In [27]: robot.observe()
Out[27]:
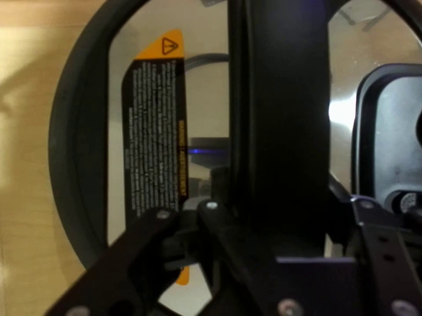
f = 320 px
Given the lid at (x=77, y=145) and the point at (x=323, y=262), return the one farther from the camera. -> lid at (x=77, y=145)
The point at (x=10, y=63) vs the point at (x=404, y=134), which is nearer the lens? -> point at (x=404, y=134)
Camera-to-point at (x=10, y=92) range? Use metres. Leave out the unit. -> 0.220
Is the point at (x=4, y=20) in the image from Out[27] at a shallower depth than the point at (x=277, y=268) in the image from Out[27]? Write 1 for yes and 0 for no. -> 0
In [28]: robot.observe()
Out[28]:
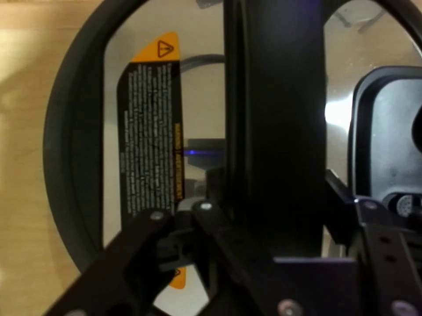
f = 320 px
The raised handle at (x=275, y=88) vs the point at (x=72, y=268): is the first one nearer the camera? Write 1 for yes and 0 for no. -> 1
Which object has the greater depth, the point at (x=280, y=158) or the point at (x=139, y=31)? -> point at (x=139, y=31)
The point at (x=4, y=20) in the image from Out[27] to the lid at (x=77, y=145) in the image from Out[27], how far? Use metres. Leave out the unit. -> 0.100
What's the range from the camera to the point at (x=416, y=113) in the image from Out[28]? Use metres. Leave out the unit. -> 0.174
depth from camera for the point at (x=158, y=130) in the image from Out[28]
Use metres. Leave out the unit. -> 0.202
